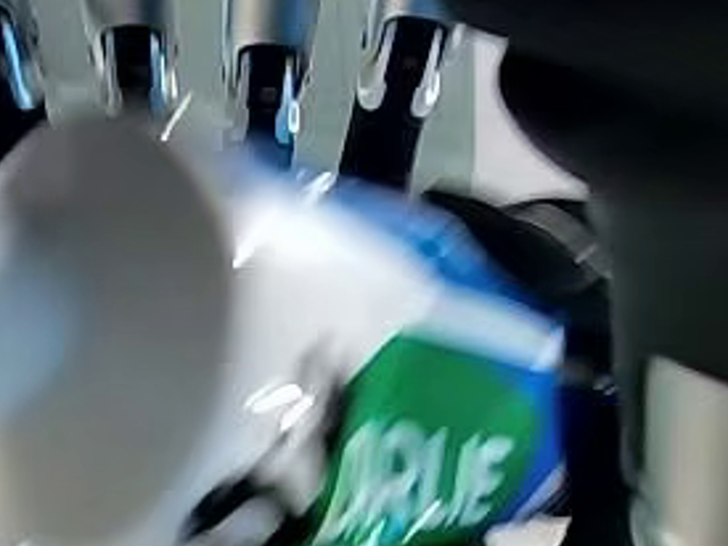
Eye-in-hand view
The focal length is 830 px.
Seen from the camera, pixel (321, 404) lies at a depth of 13.0 centimetres.
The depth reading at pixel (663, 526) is 12.7 centimetres.
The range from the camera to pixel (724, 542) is 12.2 centimetres.
